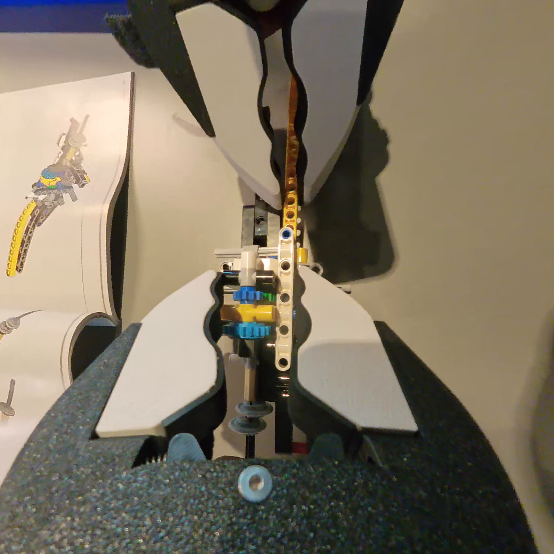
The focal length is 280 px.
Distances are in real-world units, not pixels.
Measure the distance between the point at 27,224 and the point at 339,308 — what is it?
0.23 metres

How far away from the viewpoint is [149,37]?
0.10 metres

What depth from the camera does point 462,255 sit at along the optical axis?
0.17m

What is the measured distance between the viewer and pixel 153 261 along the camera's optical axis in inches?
7.69

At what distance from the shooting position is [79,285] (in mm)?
185

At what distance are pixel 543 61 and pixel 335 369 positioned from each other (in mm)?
224

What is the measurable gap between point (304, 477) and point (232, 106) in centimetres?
12.9

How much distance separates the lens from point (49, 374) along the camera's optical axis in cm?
15.2

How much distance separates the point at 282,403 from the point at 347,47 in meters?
0.15

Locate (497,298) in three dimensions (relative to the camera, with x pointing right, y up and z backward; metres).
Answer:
(0.120, -0.013, -0.164)

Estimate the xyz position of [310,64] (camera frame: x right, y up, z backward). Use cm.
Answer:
(1.2, 7.9, -11.2)

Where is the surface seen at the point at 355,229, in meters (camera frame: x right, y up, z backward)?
(0.047, 0.028, -0.180)

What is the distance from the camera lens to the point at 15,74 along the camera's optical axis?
0.773 ft

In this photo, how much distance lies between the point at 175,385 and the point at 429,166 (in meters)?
0.18

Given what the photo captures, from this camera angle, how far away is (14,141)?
0.732 ft

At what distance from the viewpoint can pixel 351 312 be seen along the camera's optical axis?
0.10 meters

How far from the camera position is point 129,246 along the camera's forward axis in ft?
0.65

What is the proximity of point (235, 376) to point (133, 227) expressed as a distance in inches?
5.11
